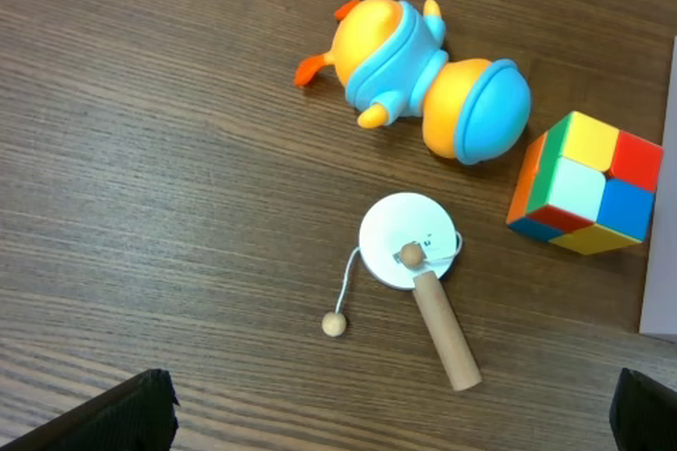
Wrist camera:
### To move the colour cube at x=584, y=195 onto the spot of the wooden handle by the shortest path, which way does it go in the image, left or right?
Left.

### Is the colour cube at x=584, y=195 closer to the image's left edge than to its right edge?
No.

